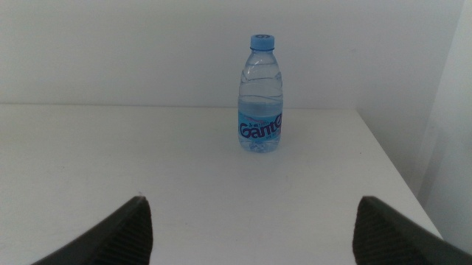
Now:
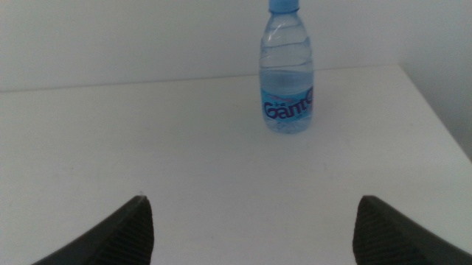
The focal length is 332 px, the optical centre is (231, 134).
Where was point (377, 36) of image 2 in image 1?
[337, 84]
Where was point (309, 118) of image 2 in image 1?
[276, 142]
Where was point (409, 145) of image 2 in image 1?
[358, 168]
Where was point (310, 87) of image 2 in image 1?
[279, 114]
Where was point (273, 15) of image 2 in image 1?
[253, 52]
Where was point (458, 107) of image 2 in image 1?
[405, 152]
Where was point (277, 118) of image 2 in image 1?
[250, 138]
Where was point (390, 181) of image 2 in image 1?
[340, 192]
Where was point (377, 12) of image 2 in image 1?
[337, 64]
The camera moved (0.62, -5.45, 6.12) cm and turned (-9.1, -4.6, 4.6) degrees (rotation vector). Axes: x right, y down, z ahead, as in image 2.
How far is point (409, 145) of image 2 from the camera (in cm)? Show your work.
Same point in image 1: (358, 168)
Lens distortion: small
Without the rotation = (358, 168) rotated by (9.1, 4.6, -4.6) degrees = (390, 104)
Disparity in y = 104 - 145 = -41 px
Pixels from centre = 104 - 134 = -30 px
Depth = (focal length * move down - pixels from centre * move ahead) / disparity = (332 * (-5.45) - (-30) * 6.12) / (-41) = (-1809.4 - (-183.6)) / (-41) = -1625.8 / (-41) = 39.7 cm
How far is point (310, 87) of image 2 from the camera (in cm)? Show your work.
Same point in image 1: (279, 114)
Lens distortion: small
Without the rotation = (279, 114) rotated by (9.1, 4.6, -4.6) degrees = (304, 54)
Disparity in y = 54 - 87 = -33 px
Pixels from centre = 54 - 134 = -80 px
Depth = (focal length * move down - pixels from centre * move ahead) / disparity = (332 * (-5.45) - (-80) * 6.12) / (-33) = (-1809.4 - (-489.6)) / (-33) = -1319.8 / (-33) = 40.0 cm
